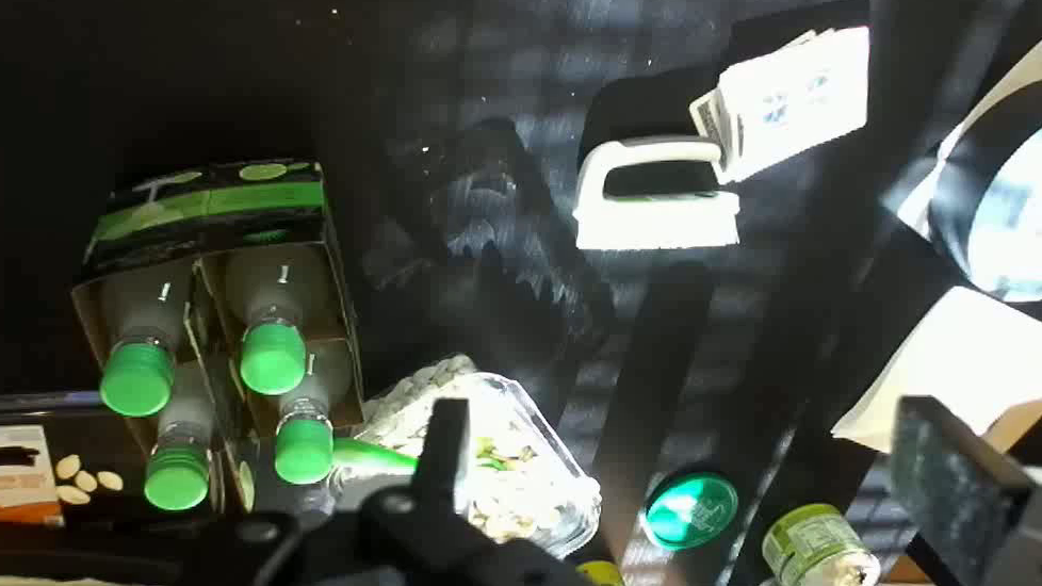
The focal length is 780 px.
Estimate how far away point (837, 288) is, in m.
0.60
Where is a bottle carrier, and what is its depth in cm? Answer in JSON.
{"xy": [208, 213], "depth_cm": 40.1}
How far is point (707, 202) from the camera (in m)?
0.52
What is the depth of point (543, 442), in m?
0.57
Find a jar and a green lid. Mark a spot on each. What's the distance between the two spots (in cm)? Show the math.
Jar: pixel (815, 550), depth ≈ 72.9 cm
Green lid: pixel (693, 509), depth ≈ 70.3 cm
Gap across the image ≈ 12.7 cm
Depth gap = 72.9 - 70.3 = 2.6 cm
Distance = √(gap across the image² + depth gap²) = √(12.7² + 2.6²) = 13.0 cm
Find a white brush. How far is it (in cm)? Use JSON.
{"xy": [656, 224], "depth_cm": 51.3}
